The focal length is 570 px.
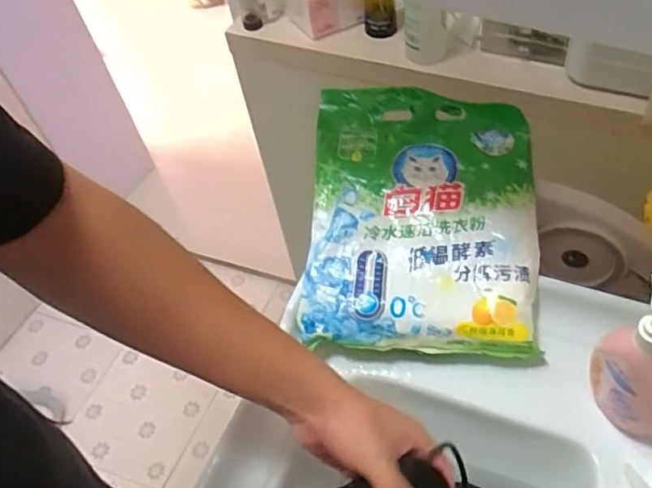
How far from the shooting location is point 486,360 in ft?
1.96

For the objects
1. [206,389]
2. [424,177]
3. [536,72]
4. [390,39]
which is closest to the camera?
[424,177]

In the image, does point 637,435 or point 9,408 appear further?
point 9,408

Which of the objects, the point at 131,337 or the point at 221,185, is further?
the point at 221,185

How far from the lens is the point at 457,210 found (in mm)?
634

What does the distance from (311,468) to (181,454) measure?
3.047 ft

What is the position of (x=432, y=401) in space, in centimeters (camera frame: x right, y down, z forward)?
(11.3, 16.3, 59.3)

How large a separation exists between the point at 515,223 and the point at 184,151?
1601 millimetres

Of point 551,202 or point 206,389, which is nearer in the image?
point 551,202

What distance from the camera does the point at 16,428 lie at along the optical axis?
670mm

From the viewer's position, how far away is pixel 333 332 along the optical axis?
0.60m

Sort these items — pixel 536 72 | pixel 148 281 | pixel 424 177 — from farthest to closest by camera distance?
pixel 536 72
pixel 424 177
pixel 148 281

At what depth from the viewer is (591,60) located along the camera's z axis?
2.428 feet

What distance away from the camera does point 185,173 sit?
2040 mm

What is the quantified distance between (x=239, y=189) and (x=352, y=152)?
1349mm

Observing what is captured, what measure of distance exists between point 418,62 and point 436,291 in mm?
404

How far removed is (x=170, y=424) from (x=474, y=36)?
44.55 inches

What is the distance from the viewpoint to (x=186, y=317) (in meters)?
0.45

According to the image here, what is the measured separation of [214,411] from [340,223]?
984mm

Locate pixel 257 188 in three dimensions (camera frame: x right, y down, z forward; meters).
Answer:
(-0.216, -0.192, 1.996)

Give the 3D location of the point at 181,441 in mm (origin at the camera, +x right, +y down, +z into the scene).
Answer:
(-326, 460, 1430)

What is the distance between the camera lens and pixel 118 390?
4.958 feet

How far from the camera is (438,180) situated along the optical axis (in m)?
0.65
